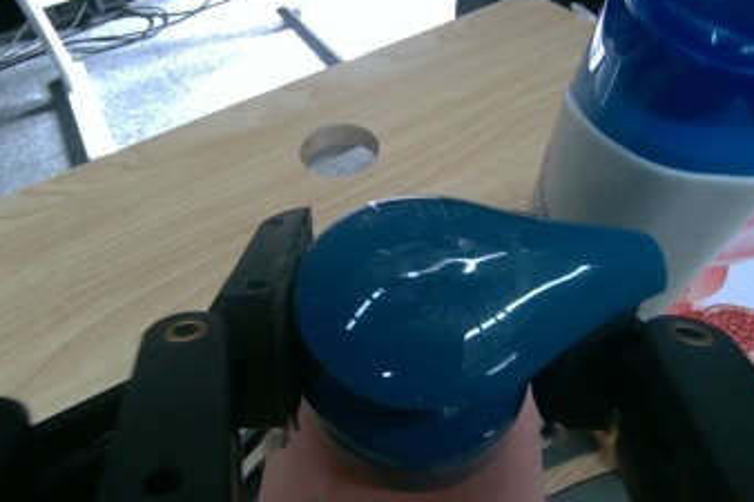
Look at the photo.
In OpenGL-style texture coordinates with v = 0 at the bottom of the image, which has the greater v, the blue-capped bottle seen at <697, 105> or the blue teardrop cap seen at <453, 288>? the blue-capped bottle
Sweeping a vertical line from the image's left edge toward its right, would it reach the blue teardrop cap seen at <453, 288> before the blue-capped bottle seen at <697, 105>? yes
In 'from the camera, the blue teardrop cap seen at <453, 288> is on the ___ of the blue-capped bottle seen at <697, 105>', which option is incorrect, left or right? right
